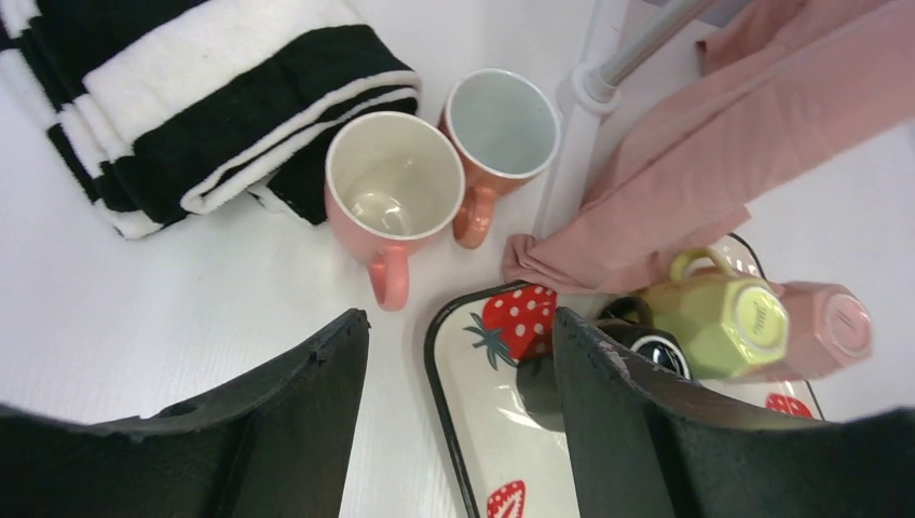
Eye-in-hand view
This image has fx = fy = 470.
**Taking the yellow-green cup as the reference point, is the mug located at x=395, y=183 to the right or to the left in the picture?**
left

**Compared with the handle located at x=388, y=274, is the yellow-green cup on the right or the left in the picture?**
right

**Which is it in the photo: is the mug up or down from the handle?**
up

